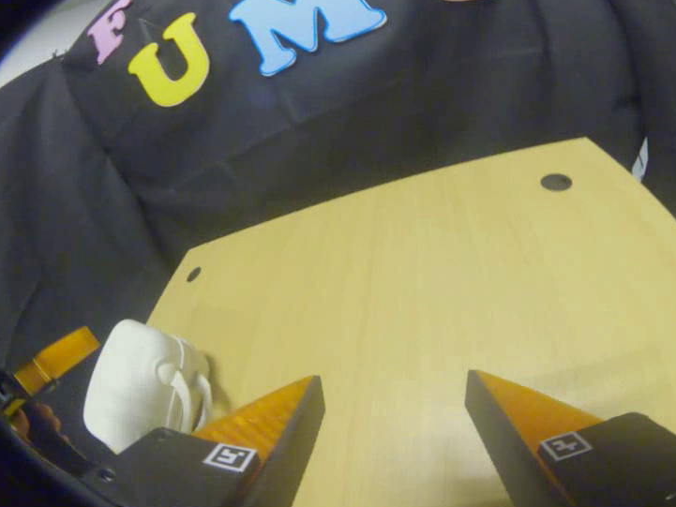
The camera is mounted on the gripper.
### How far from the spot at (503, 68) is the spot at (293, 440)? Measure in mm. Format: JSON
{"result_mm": 743}

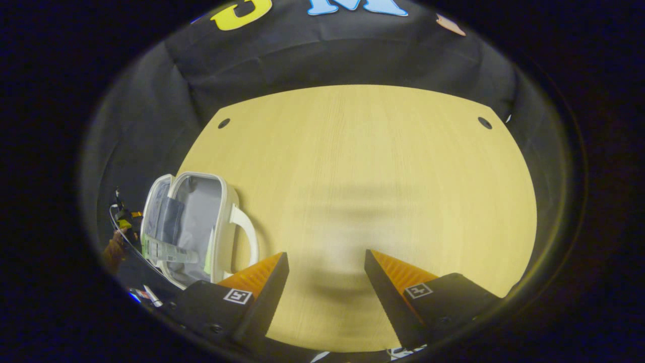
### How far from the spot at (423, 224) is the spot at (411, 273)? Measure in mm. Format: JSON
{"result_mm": 146}

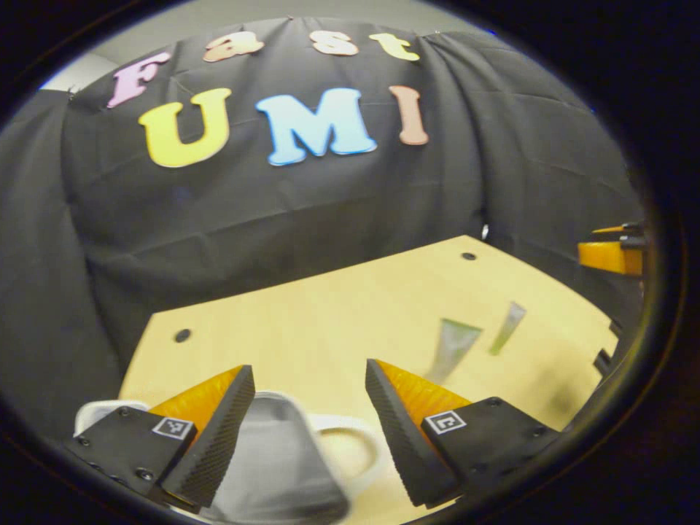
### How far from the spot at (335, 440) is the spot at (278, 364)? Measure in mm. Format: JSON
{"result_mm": 218}

